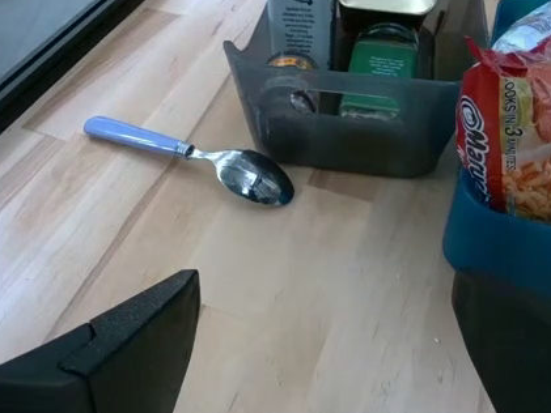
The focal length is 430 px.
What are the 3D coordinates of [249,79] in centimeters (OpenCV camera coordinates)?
(-1.4, -6.9, 23.2)

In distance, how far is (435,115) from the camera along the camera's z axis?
8.64 inches

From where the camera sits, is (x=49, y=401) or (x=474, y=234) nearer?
(x=49, y=401)

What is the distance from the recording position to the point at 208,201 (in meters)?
0.270

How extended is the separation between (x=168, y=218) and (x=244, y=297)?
0.073 meters

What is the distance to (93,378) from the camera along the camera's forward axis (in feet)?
0.201

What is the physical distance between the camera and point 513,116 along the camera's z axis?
157 millimetres

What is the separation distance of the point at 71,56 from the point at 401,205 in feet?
0.977

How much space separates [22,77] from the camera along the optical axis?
0.334 meters

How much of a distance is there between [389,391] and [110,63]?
0.329 m

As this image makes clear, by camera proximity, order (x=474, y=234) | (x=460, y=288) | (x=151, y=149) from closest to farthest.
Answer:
(x=460, y=288) < (x=474, y=234) < (x=151, y=149)

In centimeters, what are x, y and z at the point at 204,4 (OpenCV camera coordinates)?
(-6.8, -19.4, 41.0)

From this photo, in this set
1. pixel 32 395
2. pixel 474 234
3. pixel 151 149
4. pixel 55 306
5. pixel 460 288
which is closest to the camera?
pixel 32 395

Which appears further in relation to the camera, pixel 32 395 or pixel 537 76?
pixel 537 76

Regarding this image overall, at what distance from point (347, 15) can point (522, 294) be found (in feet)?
0.872

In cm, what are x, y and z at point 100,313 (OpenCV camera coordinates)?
(-9.5, 5.8, 23.1)

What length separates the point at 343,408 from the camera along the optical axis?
0.195m

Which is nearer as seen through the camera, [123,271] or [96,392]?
[96,392]

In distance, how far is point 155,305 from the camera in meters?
0.084

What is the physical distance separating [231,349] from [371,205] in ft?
0.387

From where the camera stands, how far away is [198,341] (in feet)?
0.715

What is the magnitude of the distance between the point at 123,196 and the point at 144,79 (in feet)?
0.394

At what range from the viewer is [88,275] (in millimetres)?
245
